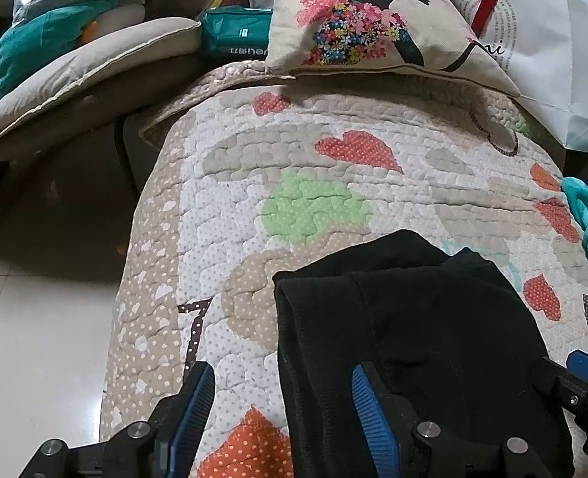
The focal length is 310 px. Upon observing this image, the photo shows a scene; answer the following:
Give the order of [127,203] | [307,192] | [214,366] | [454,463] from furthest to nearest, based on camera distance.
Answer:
[127,203], [307,192], [214,366], [454,463]

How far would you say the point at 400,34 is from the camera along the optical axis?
0.331 m

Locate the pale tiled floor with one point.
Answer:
(5, 325)

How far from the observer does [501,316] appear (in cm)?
15.4

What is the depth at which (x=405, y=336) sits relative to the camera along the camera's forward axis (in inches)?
5.37

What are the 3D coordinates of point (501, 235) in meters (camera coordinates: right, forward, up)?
(0.232, 0.298, 0.013)

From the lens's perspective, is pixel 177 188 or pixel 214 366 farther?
pixel 177 188

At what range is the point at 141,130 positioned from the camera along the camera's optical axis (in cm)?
40.2

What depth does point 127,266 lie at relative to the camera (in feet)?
0.892

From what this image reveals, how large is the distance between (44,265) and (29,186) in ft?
1.305

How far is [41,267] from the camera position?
0.568 metres

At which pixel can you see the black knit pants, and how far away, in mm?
[413,376], 123 mm

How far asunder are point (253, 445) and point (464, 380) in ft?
0.381

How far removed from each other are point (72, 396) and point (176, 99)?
1.717 feet

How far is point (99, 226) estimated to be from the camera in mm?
669

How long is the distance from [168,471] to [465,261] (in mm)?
215

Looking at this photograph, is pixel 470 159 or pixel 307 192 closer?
pixel 307 192

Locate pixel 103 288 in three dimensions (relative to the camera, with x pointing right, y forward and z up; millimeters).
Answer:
(-394, 560, -91)

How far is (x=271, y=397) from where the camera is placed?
162 millimetres
